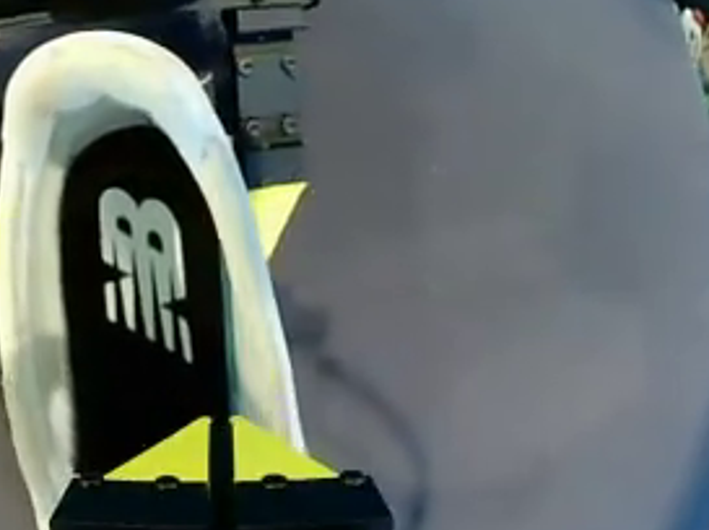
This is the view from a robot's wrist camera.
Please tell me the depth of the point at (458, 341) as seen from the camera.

The point at (458, 341) sits about 25.8 cm away.

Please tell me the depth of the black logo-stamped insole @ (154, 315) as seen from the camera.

The black logo-stamped insole @ (154, 315) sits about 17.7 cm away.

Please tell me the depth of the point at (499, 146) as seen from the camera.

The point at (499, 146) sits about 26.7 cm away.

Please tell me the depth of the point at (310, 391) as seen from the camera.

The point at (310, 391) sits about 23.3 cm away.

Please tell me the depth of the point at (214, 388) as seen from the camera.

The point at (214, 388) sits about 18.1 cm away.

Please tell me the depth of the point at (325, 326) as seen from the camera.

The point at (325, 326) sits about 23.6 cm away.

